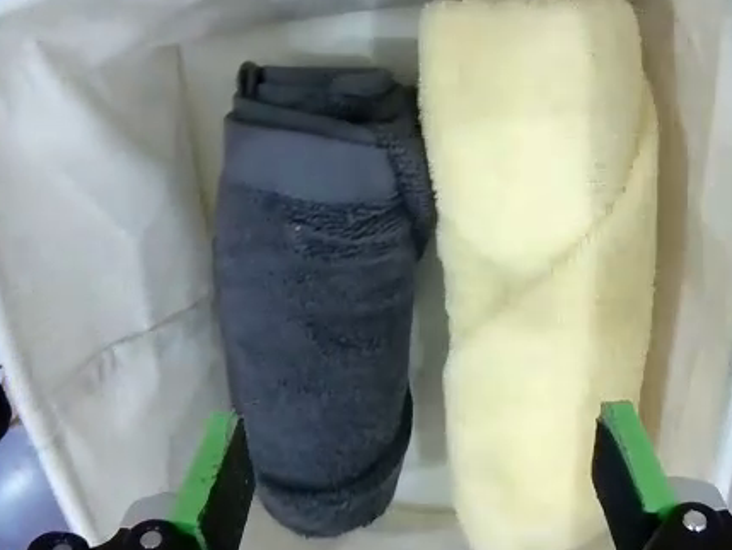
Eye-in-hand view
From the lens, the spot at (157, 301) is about 10.1 in away.
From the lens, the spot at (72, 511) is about 8.3 in away.
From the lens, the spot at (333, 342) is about 8.9 in away.
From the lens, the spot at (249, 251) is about 8.5 in away.
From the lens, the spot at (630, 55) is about 6.7 in away.
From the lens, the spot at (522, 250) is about 7.7 in away.
